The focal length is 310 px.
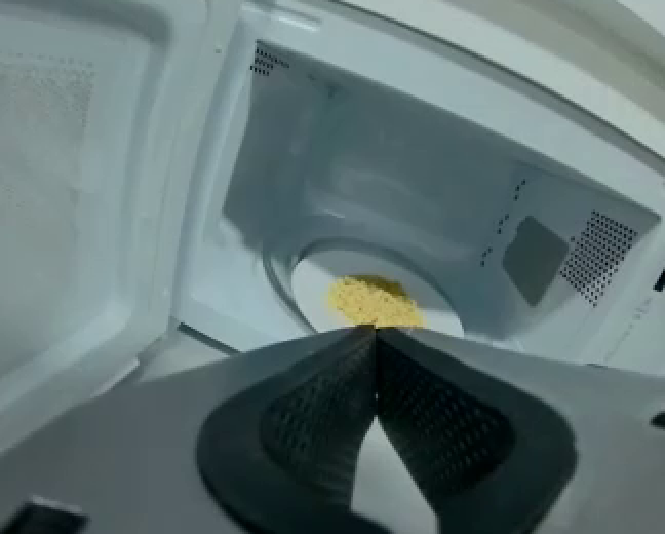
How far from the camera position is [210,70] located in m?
0.13

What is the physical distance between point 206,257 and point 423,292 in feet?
0.70

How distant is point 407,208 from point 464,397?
0.39m

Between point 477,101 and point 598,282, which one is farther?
point 598,282

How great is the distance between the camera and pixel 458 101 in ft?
0.44

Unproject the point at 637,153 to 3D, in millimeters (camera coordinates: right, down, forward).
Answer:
(178, -56, 122)

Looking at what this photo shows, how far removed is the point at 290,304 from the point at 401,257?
7.84 inches

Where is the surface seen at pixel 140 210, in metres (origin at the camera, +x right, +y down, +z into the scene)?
(-0.099, -0.024, 0.149)

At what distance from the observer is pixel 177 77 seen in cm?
11.8

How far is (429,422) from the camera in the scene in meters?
0.09

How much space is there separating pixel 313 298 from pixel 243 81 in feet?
0.56

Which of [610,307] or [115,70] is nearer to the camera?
[115,70]

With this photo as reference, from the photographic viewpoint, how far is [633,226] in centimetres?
16.4

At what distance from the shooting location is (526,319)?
27.4cm

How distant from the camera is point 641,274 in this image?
156 millimetres

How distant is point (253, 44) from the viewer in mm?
140

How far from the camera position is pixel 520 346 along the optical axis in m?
0.27

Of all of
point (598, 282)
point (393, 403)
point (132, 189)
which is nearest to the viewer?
point (393, 403)

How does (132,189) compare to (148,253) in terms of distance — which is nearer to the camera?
(132,189)

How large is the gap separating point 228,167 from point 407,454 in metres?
0.18

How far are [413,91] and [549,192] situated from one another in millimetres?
253

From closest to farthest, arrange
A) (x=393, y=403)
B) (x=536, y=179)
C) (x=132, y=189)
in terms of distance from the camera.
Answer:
(x=393, y=403) → (x=132, y=189) → (x=536, y=179)

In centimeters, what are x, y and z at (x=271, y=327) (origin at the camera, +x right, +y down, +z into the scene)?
(-4.4, 4.4, 23.3)
